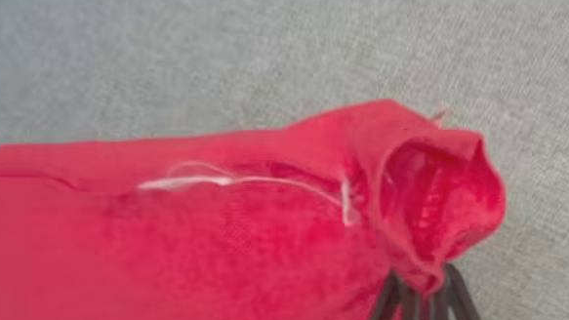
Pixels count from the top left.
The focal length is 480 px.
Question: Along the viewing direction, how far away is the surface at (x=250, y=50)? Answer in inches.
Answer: About 8.7 inches from the camera.

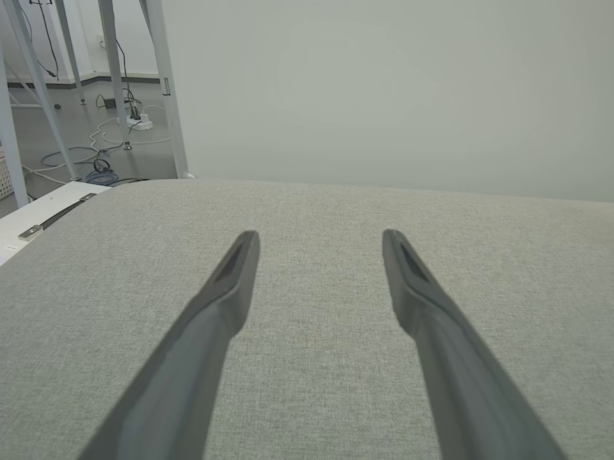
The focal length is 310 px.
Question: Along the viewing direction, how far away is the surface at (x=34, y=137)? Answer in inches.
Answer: About 63.7 inches from the camera.

